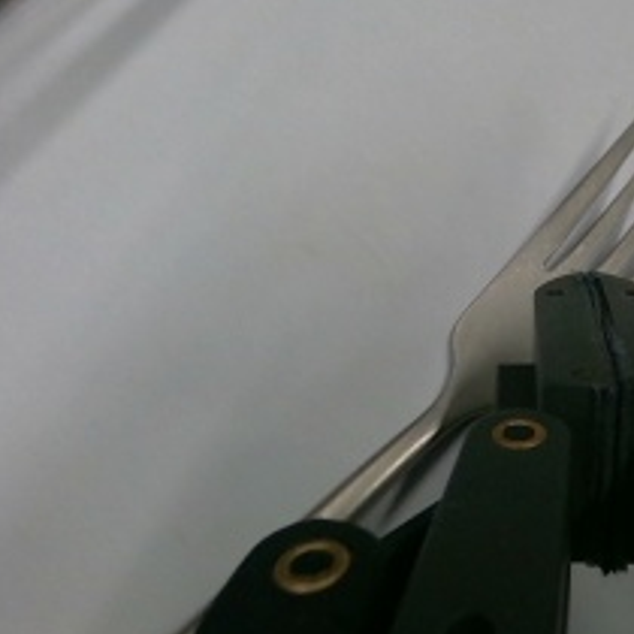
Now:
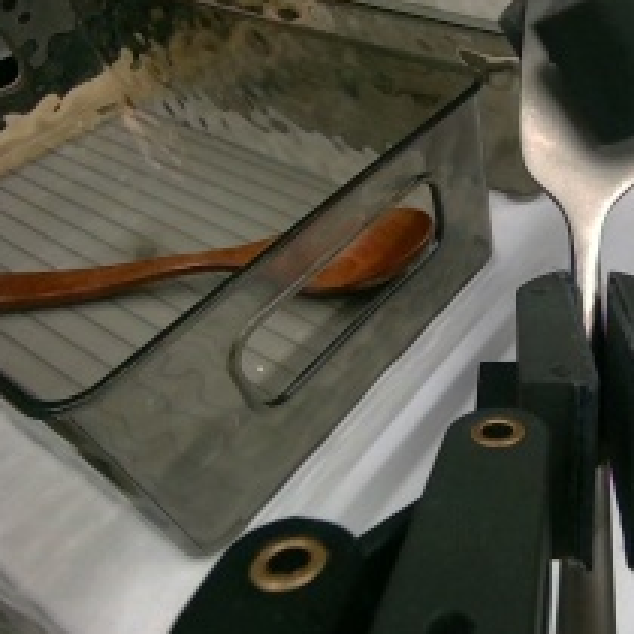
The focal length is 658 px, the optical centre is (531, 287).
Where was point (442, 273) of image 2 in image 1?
out of view
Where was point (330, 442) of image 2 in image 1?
[9, 23]
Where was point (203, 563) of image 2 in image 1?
out of view
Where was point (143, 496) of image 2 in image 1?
out of view
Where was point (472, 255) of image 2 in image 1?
out of view
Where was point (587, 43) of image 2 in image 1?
moved
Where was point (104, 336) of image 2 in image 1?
out of view
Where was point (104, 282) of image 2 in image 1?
out of view
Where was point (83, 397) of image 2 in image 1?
out of view
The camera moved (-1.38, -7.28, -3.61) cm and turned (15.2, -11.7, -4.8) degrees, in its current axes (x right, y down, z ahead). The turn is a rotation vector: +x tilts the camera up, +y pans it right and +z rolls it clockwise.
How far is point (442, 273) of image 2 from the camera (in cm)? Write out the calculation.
In image 1: out of view, so can't triangulate
Depth by eye ≈ 23.4 cm
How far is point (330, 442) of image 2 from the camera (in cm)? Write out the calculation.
In image 1: (9, 23)
Lens distortion: small
Corrected for the turn = (9, 23) rotated by (-15.2, 11.7, 4.8) degrees = (237, 200)
Parallax in y = 200 − 442 = -242 px
Pixels from centre = 200 − 287 = -87 px
Depth = (focal length × move down − pixels from centre × move ahead) / parallax = (658 × (-7.28) − (-87) × (-3.61)) / (-242) = (-4790.24 − 314.07) / (-242) = -5104.31 / (-242) = 21.1 cm
